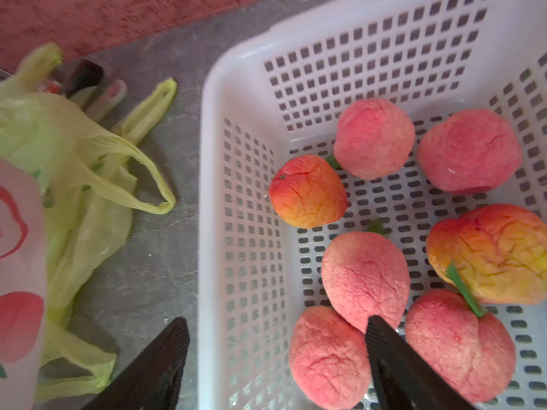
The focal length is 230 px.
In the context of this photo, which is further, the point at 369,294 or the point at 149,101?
the point at 149,101

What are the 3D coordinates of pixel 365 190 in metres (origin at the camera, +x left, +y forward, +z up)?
(-0.093, 0.231, 0.014)

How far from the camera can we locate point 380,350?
0.278 ft

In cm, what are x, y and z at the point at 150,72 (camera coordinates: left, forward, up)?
(20.4, 37.9, 20.6)

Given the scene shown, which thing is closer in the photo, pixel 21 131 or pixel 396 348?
pixel 396 348

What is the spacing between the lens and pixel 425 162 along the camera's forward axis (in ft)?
0.621

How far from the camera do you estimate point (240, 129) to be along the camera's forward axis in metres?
0.208

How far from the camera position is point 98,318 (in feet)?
1.012

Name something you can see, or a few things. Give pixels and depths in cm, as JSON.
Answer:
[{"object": "white perforated basket", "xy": [209, 142], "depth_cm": 17.9}, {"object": "green plastic bag", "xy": [67, 142], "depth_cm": 29.5}, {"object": "pink peach", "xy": [330, 355], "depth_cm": 16.0}]

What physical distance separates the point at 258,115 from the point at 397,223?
0.164 m

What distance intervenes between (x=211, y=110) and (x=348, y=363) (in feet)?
0.662

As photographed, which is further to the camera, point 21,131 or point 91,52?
point 91,52

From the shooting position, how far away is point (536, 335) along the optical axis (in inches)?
6.85

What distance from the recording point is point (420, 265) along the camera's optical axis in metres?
0.205

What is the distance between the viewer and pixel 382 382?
8.3cm

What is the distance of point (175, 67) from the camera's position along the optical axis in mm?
363

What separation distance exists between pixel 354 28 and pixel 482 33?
3.82 inches

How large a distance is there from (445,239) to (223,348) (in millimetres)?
168
